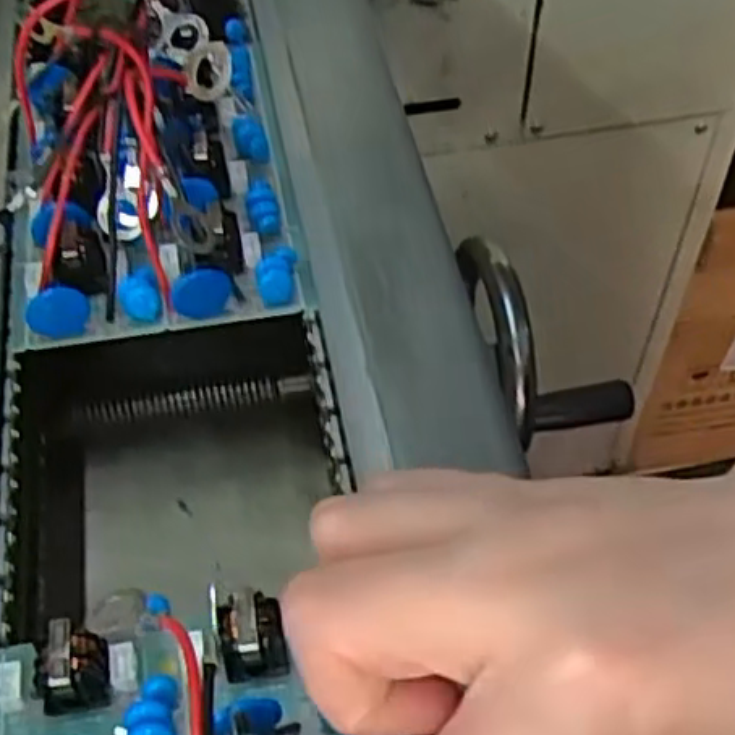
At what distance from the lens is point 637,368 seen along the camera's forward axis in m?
1.010

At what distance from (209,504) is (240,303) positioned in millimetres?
108

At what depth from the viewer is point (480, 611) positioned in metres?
0.171

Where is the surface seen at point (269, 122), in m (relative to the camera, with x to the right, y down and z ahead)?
(-0.038, -0.094, 0.387)

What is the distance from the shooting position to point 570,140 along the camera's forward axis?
736mm

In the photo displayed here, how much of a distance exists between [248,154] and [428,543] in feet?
0.762

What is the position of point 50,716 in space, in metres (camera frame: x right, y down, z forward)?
(-0.078, 0.086, 0.237)

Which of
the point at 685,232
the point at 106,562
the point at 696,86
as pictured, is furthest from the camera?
the point at 685,232

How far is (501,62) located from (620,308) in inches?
13.32

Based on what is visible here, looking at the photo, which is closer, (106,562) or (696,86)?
(106,562)

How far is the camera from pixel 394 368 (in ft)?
0.977

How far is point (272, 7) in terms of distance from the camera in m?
0.439

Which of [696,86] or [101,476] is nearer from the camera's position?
[101,476]

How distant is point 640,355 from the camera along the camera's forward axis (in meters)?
0.996

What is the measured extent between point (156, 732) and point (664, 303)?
2.640 ft

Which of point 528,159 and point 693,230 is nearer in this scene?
point 528,159

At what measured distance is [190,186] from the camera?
0.332m

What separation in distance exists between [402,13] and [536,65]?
10.1cm

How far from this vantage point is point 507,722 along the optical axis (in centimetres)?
16.6

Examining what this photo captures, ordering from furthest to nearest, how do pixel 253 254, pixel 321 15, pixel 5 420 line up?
pixel 321 15 → pixel 253 254 → pixel 5 420

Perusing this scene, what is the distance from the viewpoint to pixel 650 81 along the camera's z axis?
0.717 meters

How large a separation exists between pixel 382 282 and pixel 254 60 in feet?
0.467

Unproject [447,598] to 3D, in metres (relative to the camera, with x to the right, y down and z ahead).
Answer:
(0.014, 0.040, 0.172)
